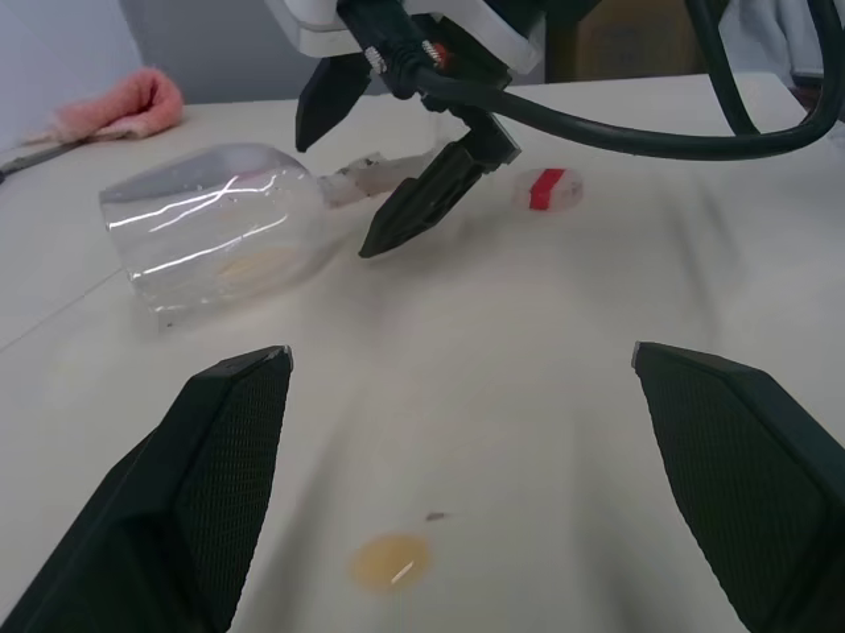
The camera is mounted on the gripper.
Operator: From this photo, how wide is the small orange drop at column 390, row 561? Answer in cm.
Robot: 1.5 cm
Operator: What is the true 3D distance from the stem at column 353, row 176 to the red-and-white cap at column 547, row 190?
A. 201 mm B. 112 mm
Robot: B.
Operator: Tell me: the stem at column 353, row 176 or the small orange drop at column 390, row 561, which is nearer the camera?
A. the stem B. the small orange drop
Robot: B.
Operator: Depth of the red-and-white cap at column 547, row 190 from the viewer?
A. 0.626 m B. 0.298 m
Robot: B.
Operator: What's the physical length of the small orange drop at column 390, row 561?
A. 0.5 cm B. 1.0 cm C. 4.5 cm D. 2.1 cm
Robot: D.
